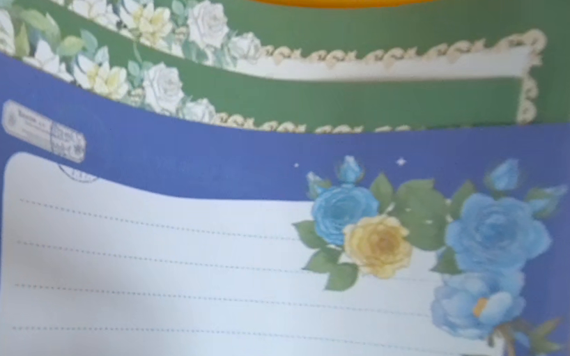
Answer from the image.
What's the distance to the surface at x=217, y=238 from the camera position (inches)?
I'd say 5.3 inches.

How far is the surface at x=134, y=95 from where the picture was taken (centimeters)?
Somewhere near 12.5 centimeters.

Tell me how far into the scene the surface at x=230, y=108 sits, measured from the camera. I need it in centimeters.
Roughly 14.6 centimeters from the viewpoint.

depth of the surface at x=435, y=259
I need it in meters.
The surface at x=435, y=259 sits about 0.149 meters away.

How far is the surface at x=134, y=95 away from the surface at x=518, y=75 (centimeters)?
9.9 centimeters or so.

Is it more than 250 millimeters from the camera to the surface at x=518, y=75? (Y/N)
N

